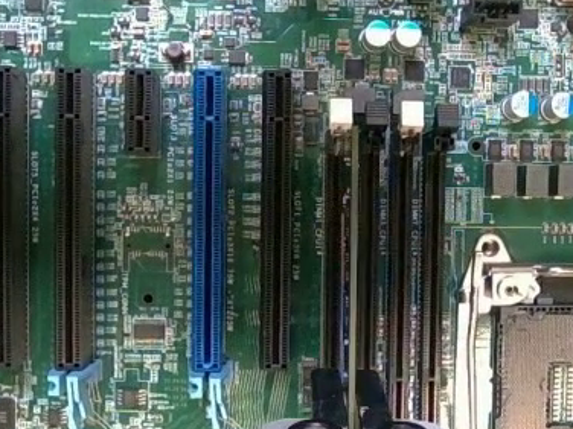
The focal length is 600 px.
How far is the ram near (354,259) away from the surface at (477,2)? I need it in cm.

8.6 cm

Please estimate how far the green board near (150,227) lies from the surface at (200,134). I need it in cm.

3.4 cm

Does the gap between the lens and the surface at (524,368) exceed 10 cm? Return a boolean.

true

